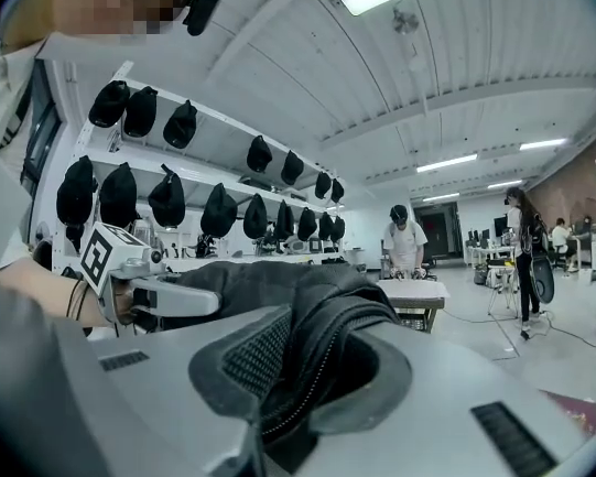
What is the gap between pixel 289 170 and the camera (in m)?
1.149

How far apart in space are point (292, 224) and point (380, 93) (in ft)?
6.676

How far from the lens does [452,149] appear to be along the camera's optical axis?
2336mm

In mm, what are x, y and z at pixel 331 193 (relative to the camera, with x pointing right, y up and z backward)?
(349, 477, -1689)

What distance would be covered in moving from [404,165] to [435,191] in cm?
174.6

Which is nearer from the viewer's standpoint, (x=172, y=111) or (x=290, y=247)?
(x=172, y=111)

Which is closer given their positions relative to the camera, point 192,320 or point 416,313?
point 192,320

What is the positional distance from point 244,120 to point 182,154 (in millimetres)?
1344

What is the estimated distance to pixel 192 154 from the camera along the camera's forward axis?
44.91 inches

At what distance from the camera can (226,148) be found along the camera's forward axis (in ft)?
3.650

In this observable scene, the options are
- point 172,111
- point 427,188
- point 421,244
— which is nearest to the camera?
point 172,111

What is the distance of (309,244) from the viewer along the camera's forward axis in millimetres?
1622

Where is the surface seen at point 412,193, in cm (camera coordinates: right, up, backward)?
(343.8, 131.9, -422.8)

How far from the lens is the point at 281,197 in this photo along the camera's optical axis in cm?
111.9

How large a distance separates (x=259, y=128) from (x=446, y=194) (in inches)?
205.71

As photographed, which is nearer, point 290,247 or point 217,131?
point 217,131

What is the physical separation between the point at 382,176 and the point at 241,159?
3739 millimetres

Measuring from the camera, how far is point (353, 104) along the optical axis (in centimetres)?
172.7

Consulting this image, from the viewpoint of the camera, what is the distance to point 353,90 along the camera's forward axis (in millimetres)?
1509

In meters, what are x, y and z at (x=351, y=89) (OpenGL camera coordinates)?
(0.635, 1.787, -1.497)

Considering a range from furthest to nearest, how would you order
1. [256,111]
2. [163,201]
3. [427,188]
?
1. [427,188]
2. [256,111]
3. [163,201]

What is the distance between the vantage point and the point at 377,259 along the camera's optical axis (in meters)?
4.526

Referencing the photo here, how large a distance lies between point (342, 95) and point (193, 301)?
7.968 ft
